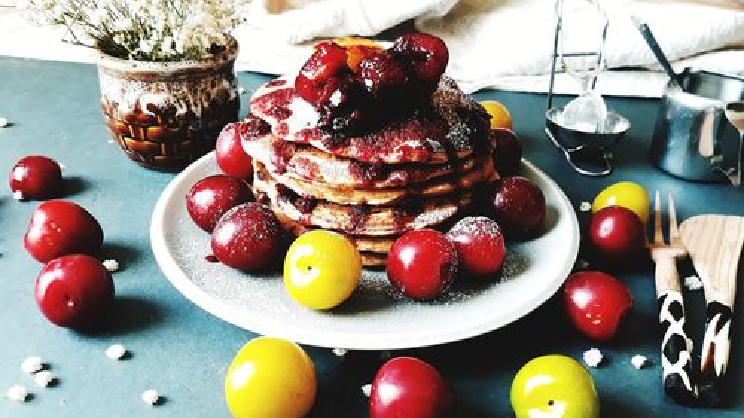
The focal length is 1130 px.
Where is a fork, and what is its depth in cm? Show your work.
Position in the image: (671, 308)
Endpoints: (656, 191), (680, 402)
Apparent size = √((680 - 656)² + (402 - 191)²) = 212 px
Real size ≈ 10.4 cm
Depth = focal length × real size / apparent size = 1130 × 10.4 / 212 = 55.4 cm
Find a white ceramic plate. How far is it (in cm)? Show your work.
Position in the image: (374, 290)
Endpoints: (165, 275), (558, 287)
Apparent size = √((558 - 165)² + (287 - 275)²) = 393 px
Real size ≈ 19.5 cm
Depth = focal length × real size / apparent size = 1130 × 19.5 / 393 = 56.1 cm
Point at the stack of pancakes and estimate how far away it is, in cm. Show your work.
Position in the image: (366, 167)
Endpoints: (253, 164), (494, 170)
Apparent size = √((494 - 253)² + (170 - 164)²) = 241 px
Real size ≈ 12.7 cm
Depth = focal length × real size / apparent size = 1130 × 12.7 / 241 = 59.5 cm
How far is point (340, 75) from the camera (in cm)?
58.3
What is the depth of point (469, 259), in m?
0.57
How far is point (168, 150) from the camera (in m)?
0.71
